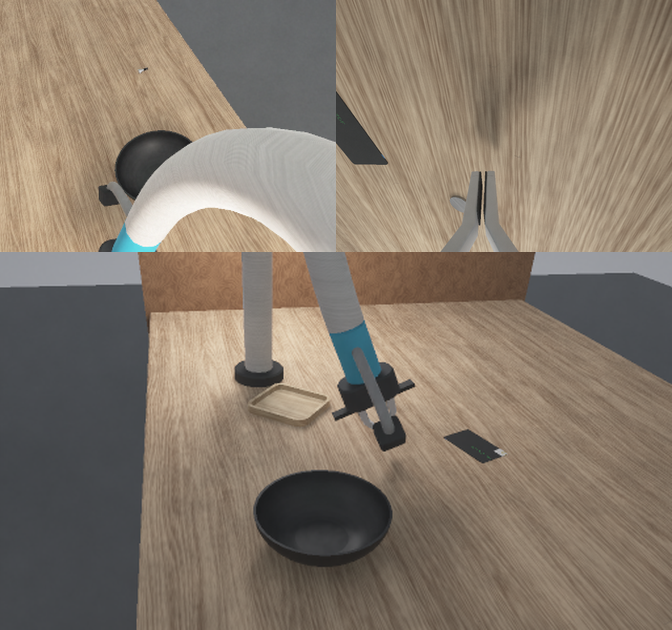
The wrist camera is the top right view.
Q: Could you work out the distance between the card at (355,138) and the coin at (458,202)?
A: Approximately 10.4 cm.
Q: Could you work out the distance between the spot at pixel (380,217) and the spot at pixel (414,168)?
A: Approximately 14.9 cm.
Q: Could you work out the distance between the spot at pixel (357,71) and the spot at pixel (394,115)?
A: Approximately 3.4 cm.
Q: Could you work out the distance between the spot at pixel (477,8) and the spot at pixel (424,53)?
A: Approximately 3.8 cm.
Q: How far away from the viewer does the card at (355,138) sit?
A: Approximately 18.1 cm.
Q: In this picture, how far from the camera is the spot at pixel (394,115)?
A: Approximately 14.6 cm.
